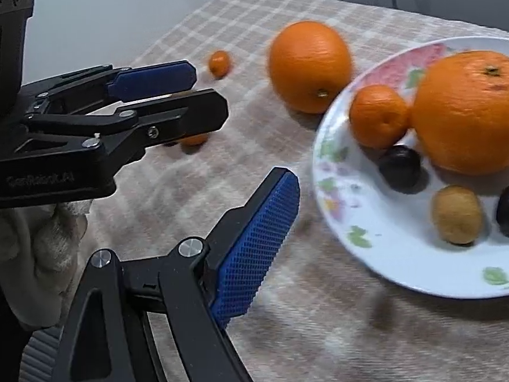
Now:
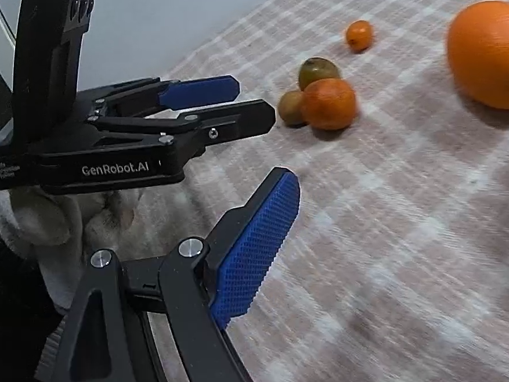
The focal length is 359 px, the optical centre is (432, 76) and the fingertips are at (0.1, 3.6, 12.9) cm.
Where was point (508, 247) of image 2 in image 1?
[312, 228]
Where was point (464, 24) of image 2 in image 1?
[275, 46]
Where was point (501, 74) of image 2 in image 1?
[299, 84]
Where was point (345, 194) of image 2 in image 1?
[197, 194]
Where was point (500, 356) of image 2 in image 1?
[297, 318]
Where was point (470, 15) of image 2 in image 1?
[281, 37]
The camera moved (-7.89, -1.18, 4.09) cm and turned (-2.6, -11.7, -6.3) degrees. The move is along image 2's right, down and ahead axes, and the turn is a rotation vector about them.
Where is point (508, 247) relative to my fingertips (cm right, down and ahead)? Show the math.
Same point in image 1: (312, 228)
Lens distortion: too large to triangulate
Estimated depth ≈ 16.5 cm
Right of the camera ≈ 3.8 cm
Down from the camera ≈ 8.7 cm
Offset = (right, down, depth) − fingertips = (3.8, 8.7, 16.5) − (0.1, 3.6, 12.9) = (3.7, 5.1, 3.6) cm
Would closing now pinch that exact spot? no
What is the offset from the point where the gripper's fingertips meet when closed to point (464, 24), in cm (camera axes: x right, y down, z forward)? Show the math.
Same point in image 1: (275, 46)
Lens distortion: too large to triangulate
Estimated depth ≈ 21.9 cm
Right of the camera = (x − centre x) × depth / focal length = (464 − 432) × 21.9 / 359 = 2.0 cm
Down from the camera = (y − centre y) × depth / focal length = (24 − 76) × 21.9 / 359 = -3.2 cm
Offset = (right, down, depth) − fingertips = (2.0, -3.2, 21.9) − (0.1, 3.6, 12.9) = (1.9, -6.8, 9.0) cm
Would closing now pinch that exact spot? no
